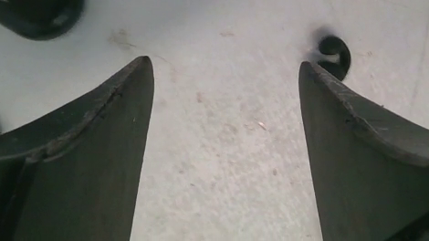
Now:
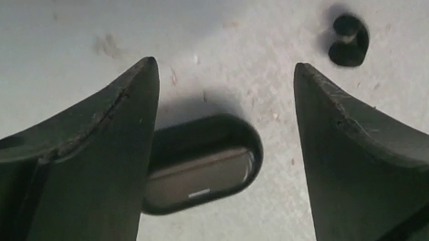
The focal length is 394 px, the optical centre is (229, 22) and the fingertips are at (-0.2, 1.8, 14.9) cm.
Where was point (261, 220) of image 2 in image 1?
[240, 228]
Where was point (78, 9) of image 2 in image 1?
[100, 5]
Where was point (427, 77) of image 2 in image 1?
[406, 107]
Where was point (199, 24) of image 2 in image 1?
[200, 29]
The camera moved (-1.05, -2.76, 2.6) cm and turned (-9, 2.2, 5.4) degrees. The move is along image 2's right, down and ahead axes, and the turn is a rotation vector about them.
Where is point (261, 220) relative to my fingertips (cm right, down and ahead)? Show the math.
Same point in image 1: (240, 228)
Lens distortion: small
Corrected for the turn = (240, 228) rotated by (9, -2.2, -5.4) degrees = (240, 153)
Shift in y = 153 − 220 = -67 px
Pixels from centre = 153 − 22 = 131 px
Depth = (focal length × move down − pixels from centre × move ahead) / shift = (394 × (-2.76) − 131 × 2.6) / (-67) = (-1087.44 − 340.6) / (-67) = -1428.04 / (-67) = 21.3 cm
Right of the camera = (x − centre x) × depth / focal length = (261 − 229) × 21.3 / 394 = 1.7 cm
Down from the camera = (y − centre y) × depth / focal length = (220 − 22) × 21.3 / 394 = 10.7 cm
From the fingertips = (right, down, depth) − fingertips = (1.7, 10.7, 21.3) − (-0.2, 1.8, 14.9) = (1.9, 8.9, 6.4) cm
Would the fingertips close on that exact spot? no
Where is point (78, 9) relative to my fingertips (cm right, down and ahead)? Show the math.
Same point in image 1: (100, 5)
Lens distortion: small
Corrected for the turn = (100, 5) rotated by (9, -2.2, -5.4) degrees = (77, -45)
Shift in y = -45 − 9 = -54 px
Pixels from centre = -45 − 22 = -67 px
Depth = (focal length × move down − pixels from centre × move ahead) / shift = (394 × (-2.76) − (-67) × 2.6) / (-54) = (-1087.44 − (-174.2)) / (-54) = -913.24 / (-54) = 16.9 cm
Right of the camera = (x − centre x) × depth / focal length = (78 − 229) × 16.9 / 394 = -6.5 cm
Down from the camera = (y − centre y) × depth / focal length = (9 − 22) × 16.9 / 394 = -0.6 cm
From the fingertips = (right, down, depth) − fingertips = (-6.5, -0.6, 16.9) − (-0.2, 1.8, 14.9) = (-6.3, -2.4, 2.0) cm
Would the fingertips close on that exact spot? no
